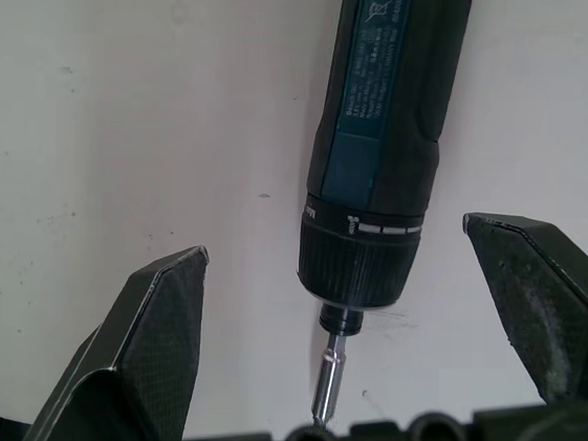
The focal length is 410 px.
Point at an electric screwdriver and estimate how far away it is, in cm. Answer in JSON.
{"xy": [404, 14], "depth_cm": 11.3}
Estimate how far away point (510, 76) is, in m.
0.139
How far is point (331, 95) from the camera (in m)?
0.127
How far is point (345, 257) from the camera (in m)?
0.131
